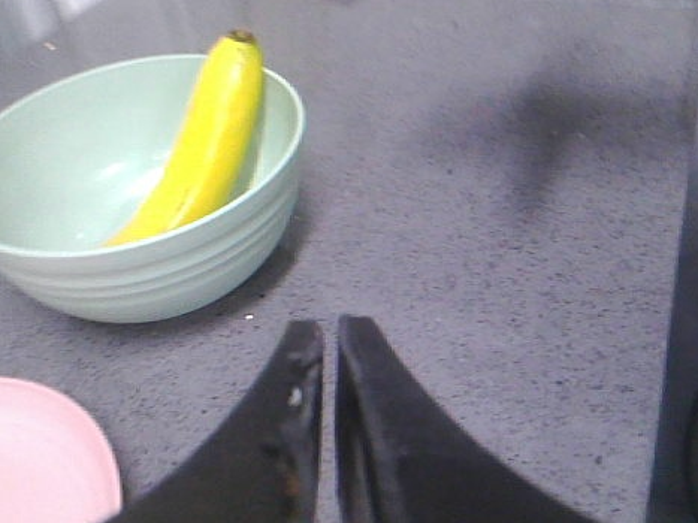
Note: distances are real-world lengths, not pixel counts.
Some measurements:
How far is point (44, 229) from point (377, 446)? Roughly 40.7 centimetres
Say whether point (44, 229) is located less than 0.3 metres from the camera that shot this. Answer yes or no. No
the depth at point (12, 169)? Roughly 42.7 centimetres
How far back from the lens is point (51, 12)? Roughly 76.7 centimetres
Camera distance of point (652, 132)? Roughly 52.4 centimetres
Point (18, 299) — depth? Roughly 44.6 centimetres
